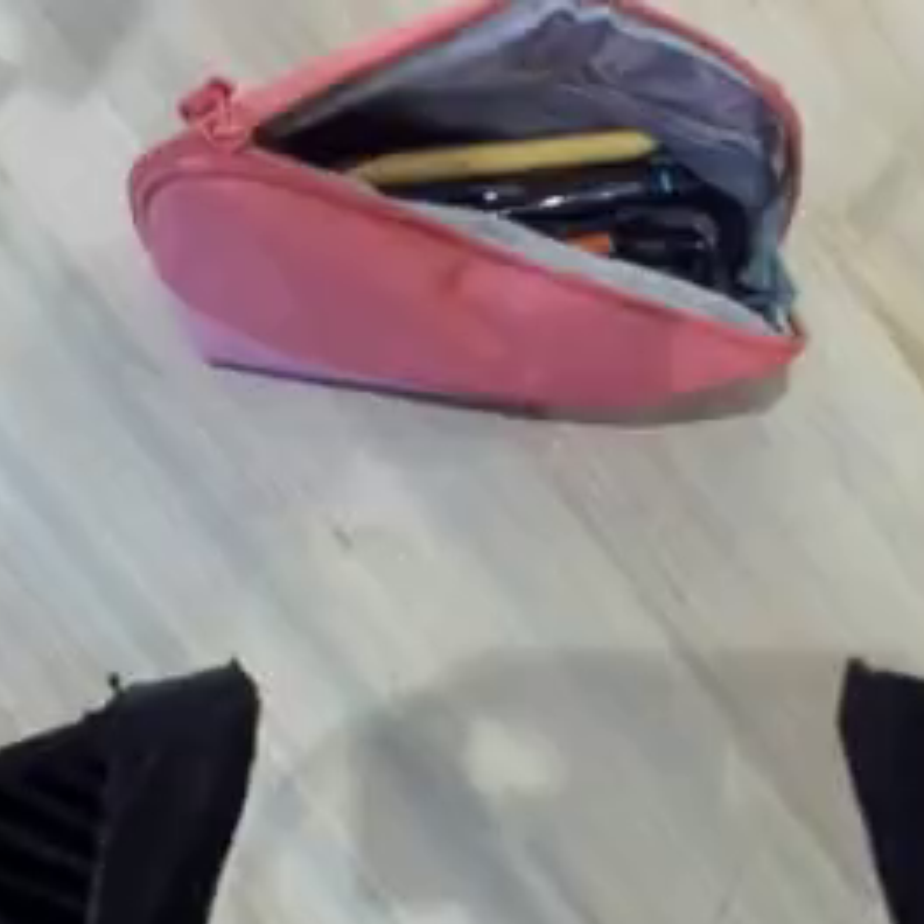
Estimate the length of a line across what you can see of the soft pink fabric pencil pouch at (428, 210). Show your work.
Real size ≈ 22.1 cm
Opposite edges: (134, 210), (792, 210)
Apparent size = 792 - 134 = 658 px
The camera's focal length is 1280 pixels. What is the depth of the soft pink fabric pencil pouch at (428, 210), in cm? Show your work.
Distance from the camera = focal length × real size / apparent size = 1280 × 22.1 / 658 = 43.0 cm
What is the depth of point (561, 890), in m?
0.489
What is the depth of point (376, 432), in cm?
48.1
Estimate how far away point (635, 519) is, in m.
0.486
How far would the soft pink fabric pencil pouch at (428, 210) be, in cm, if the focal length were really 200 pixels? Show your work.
Distance from the camera = focal length × real size / apparent size = 200 × 22.1 / 658 = 6.7 cm
